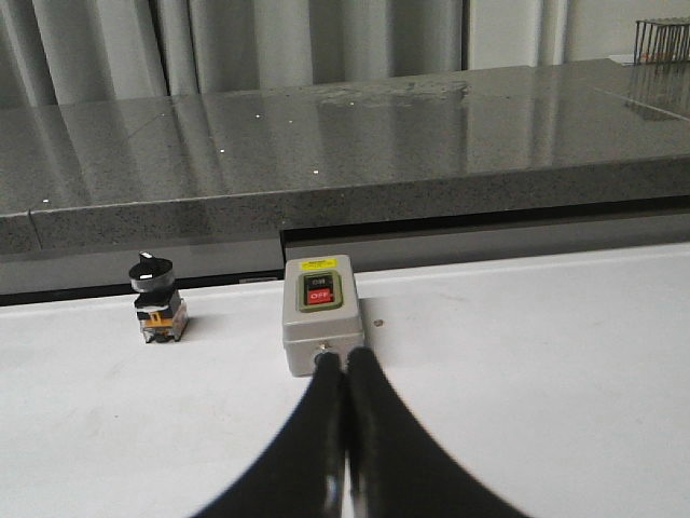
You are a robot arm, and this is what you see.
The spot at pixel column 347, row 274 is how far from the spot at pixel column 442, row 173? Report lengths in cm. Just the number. 14.9
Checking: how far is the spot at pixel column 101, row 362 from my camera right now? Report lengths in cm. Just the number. 43.5
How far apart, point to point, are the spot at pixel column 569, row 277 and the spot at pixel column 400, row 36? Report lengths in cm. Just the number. 72.8
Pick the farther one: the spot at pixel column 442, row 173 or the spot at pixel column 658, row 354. spot at pixel column 442, row 173
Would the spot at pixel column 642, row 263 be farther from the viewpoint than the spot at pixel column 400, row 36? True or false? false
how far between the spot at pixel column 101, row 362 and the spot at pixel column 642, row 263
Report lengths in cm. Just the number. 50.0
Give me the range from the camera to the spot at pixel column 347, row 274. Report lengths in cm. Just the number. 43.9
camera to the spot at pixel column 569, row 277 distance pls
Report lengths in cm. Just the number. 50.5
